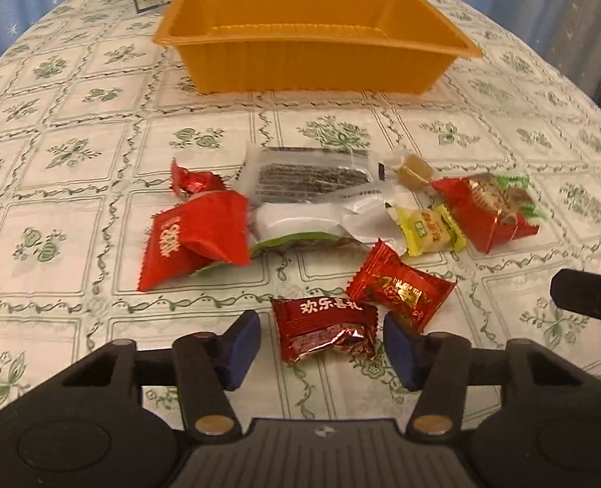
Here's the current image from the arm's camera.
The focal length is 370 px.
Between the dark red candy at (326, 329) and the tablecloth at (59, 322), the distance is 13.7 centimetres.
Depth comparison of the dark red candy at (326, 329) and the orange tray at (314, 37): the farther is the orange tray.
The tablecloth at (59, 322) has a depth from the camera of 16.1 centimetres.
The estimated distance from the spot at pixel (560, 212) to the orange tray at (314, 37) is 22.7 centimetres.
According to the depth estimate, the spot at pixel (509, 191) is 22.4 centimetres from the camera.
